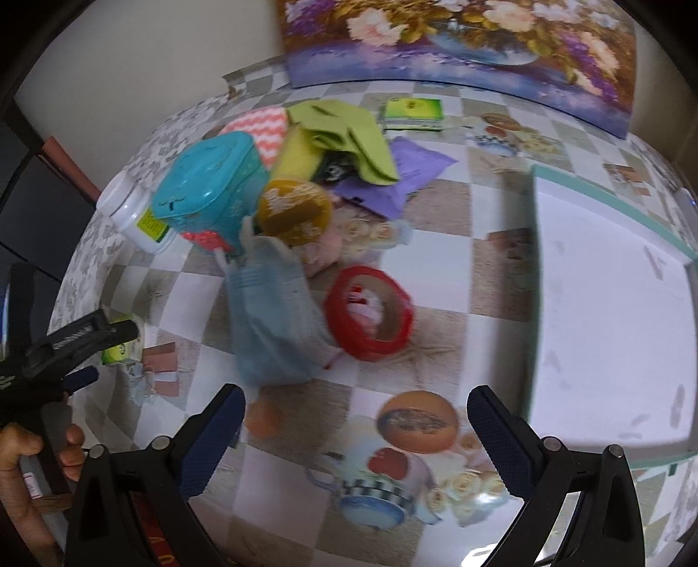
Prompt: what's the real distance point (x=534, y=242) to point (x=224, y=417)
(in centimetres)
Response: ~21 centimetres

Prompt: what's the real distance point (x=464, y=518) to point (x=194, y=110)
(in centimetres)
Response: ~83 centimetres

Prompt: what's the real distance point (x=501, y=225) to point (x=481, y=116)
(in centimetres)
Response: ~18 centimetres

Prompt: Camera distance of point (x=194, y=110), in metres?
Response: ~0.43 metres

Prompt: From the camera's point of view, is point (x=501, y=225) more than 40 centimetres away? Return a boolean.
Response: False

